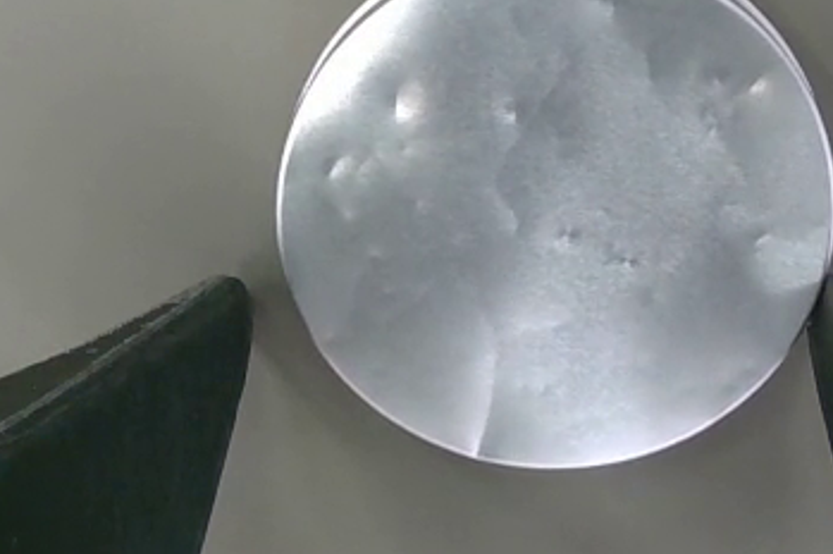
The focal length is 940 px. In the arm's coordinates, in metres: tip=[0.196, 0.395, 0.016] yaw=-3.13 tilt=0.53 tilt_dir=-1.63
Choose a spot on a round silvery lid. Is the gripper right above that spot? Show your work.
Round silvery lid: pixel (559, 194)
Where the gripper would land: (527, 306)
Offset right in the picture: about 0.004 m
Offset up in the picture: about 0.022 m
Picture right, in the arm's axes = (cos(yaw), sin(yaw)) = (cos(-3.13), sin(-3.13)) = (-1.000, -0.012)
Picture up, in the arm's axes = (-sin(yaw), cos(yaw)) = (0.012, -1.000)
Move = offset right * picture right + offset up * picture up = 0.004 * (-1.000, -0.012) + 0.022 * (0.012, -1.000) = (-0.004, -0.022) m
Goal = tip + move = (0.196, 0.395) + (-0.004, -0.022) = (0.192, 0.373) m
Length of the move = sqrt((-0.004)^2 + (-0.022)^2) = 0.022 m
Lined up (within 0.02 m)? 0.022 >= 0.02, so no
